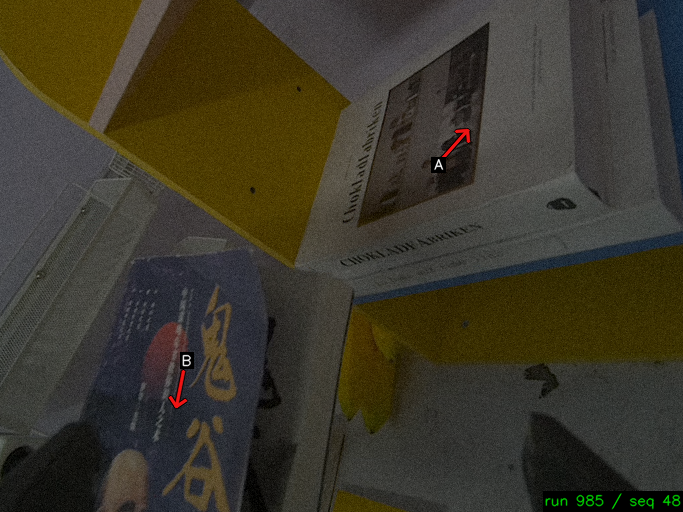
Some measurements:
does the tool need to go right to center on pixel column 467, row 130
yep
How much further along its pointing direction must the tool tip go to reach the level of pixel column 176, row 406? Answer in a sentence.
Along the gripper's pointing direction, pixel column 176, row 406 lies ahead of the fingertips by 3.3 inches.
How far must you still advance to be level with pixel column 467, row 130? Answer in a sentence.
The approach-axis offset between the TCP and pixel column 467, row 130 is 8.8 inches.
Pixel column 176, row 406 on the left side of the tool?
yep
